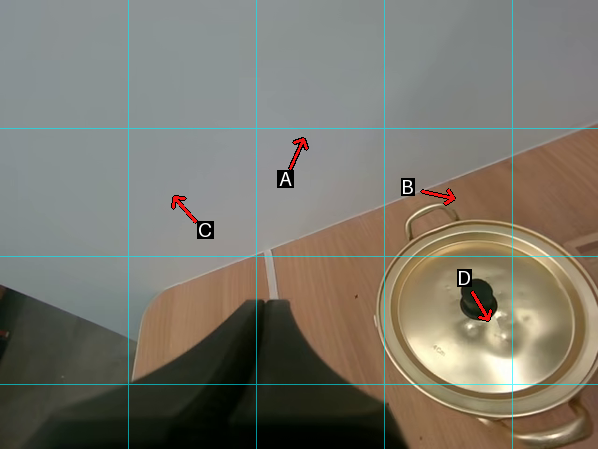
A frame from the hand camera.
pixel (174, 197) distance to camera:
0.43 m
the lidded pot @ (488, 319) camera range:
0.29 m
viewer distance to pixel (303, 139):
0.40 m
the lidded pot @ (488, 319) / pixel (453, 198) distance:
0.21 m
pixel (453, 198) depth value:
0.46 m
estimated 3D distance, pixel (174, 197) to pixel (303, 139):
0.17 m
